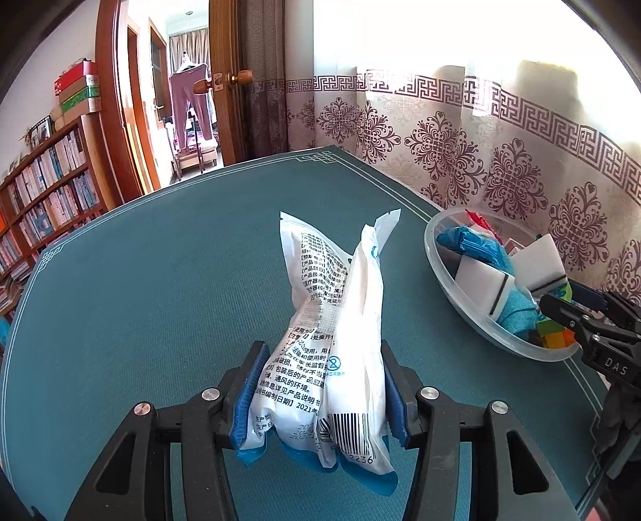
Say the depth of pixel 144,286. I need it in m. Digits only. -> 0.23
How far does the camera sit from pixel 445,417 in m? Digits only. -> 0.06
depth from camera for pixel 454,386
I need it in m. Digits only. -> 0.16
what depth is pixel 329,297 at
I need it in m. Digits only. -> 0.10
